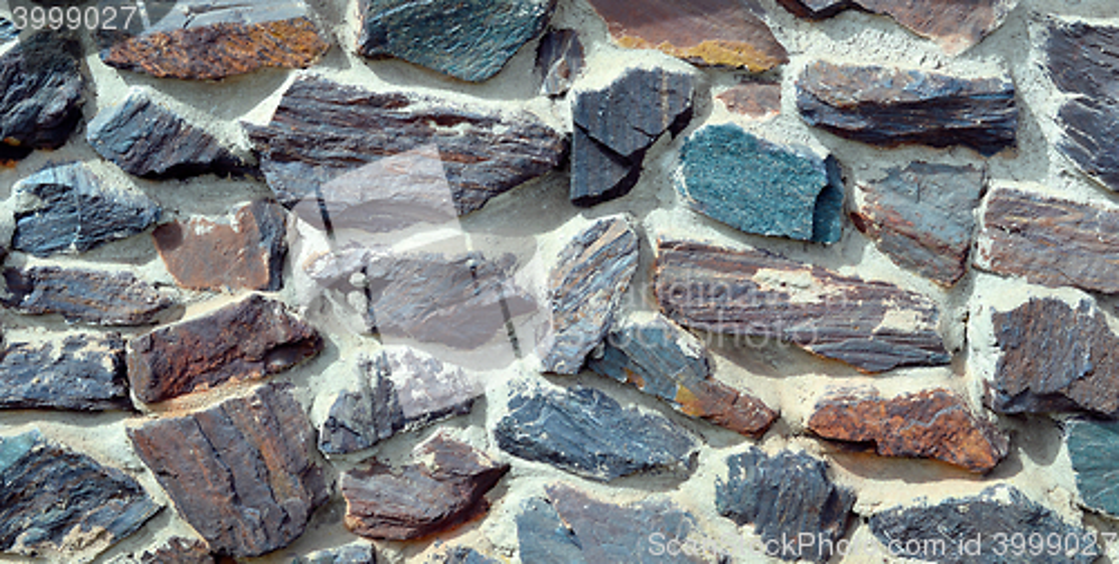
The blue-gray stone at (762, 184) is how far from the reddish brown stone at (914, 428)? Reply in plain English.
Best guess: 0.297 metres.
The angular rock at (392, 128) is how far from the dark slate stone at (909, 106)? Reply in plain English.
Best guess: 0.520 metres.
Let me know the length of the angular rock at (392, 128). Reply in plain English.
It's 0.318 metres long.
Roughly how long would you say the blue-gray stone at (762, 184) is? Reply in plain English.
Somewhere around 0.173 metres.
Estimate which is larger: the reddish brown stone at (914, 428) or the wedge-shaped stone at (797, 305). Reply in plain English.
my pick is the wedge-shaped stone
